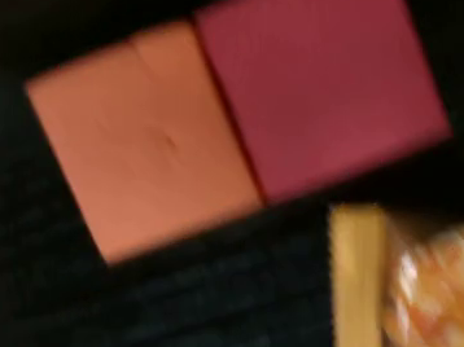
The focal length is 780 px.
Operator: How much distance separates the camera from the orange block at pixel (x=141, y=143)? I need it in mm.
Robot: 160 mm
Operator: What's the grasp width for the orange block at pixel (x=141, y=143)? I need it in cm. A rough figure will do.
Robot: 4 cm
